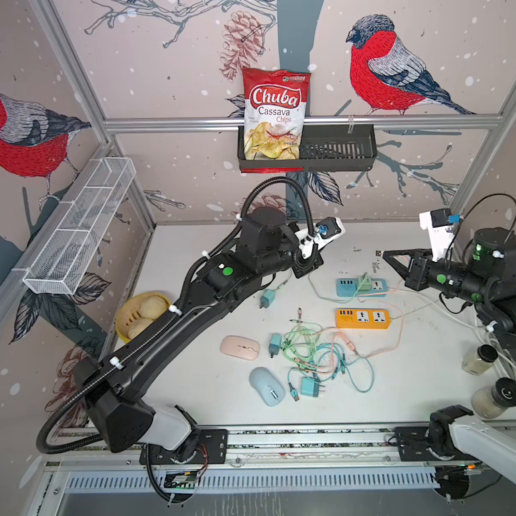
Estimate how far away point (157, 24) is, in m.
0.78
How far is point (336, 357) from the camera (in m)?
0.89
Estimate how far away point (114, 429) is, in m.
0.40
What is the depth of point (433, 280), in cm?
54.8
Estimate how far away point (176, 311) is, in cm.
45.4
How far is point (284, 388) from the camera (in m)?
0.83
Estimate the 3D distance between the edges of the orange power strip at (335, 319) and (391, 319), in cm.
16.8
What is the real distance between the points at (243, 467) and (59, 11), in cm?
115.8
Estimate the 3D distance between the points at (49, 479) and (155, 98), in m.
1.00
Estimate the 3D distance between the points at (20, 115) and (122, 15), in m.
0.34
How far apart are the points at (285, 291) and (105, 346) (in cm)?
58.1
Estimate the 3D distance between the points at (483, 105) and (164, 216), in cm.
116.4
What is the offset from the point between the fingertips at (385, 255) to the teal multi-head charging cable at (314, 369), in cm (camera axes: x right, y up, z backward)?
-12.2, -31.6, -21.5
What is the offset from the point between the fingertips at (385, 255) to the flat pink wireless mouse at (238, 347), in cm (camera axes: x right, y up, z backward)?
-33.4, -26.5, -24.2
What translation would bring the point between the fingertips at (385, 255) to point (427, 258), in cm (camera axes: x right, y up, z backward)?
3.8, -0.3, 10.7
